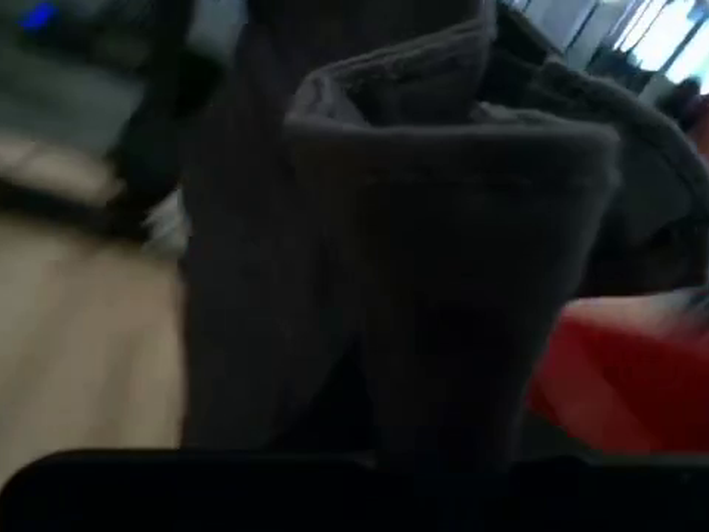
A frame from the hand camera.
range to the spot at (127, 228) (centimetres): 63.1
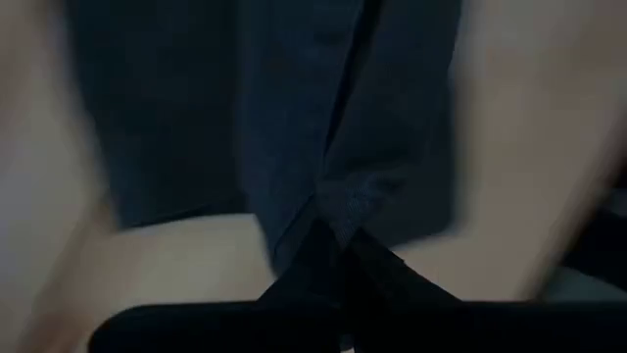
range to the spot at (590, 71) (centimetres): 24.8
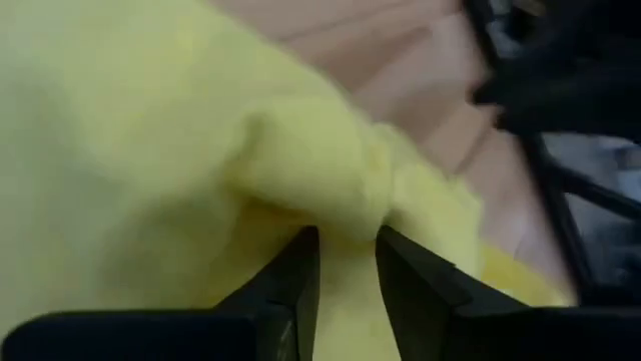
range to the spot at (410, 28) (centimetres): 30.7
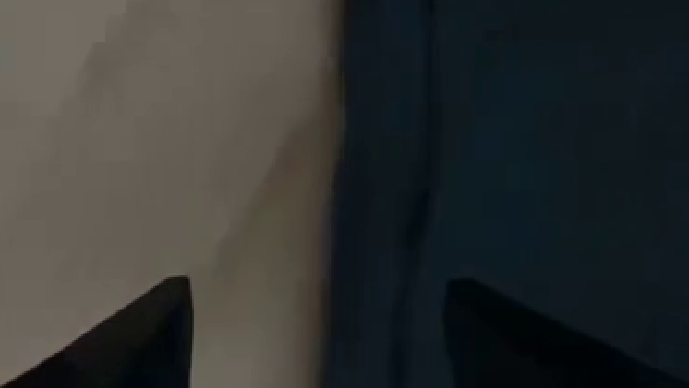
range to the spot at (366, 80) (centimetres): 13.4
